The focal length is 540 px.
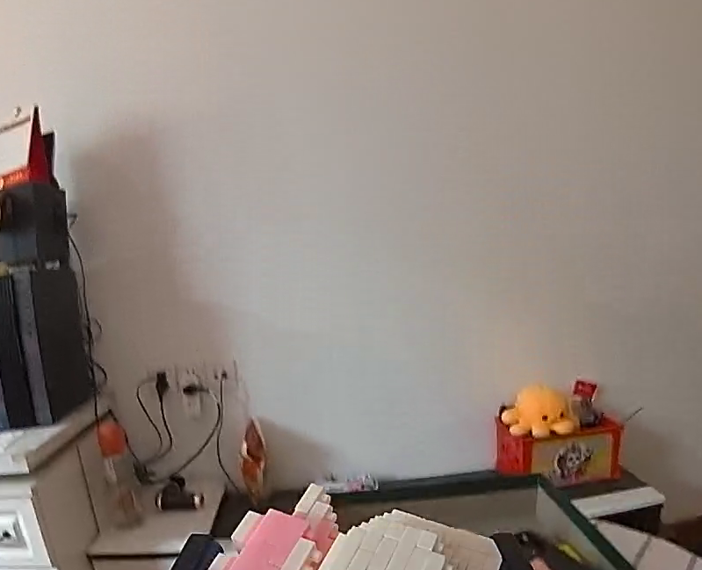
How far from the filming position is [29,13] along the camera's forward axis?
140.2 centimetres

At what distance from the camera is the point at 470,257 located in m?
1.512

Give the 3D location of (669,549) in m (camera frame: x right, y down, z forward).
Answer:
(0.341, 0.259, 0.448)

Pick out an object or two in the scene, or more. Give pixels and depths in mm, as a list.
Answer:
- dark green tray [580,528]: 452 mm
- red box [562,450]: 1311 mm

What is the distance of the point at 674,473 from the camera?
62.44 inches

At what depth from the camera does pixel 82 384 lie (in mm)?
1280

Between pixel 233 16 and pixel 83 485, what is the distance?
1.353 meters

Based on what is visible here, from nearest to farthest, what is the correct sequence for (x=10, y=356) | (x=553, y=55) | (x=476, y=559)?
(x=476, y=559) < (x=10, y=356) < (x=553, y=55)

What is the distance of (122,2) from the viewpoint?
4.693 feet

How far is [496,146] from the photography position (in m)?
1.526

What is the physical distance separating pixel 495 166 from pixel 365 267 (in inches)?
19.29

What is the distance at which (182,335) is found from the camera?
143.6 centimetres

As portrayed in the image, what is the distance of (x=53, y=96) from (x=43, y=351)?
0.829m

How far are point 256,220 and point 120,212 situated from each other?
38.7 cm

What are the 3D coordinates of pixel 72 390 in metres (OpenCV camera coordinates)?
(-0.704, 0.237, 1.221)

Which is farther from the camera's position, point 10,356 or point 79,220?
point 79,220

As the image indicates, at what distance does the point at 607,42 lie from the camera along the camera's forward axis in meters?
1.572
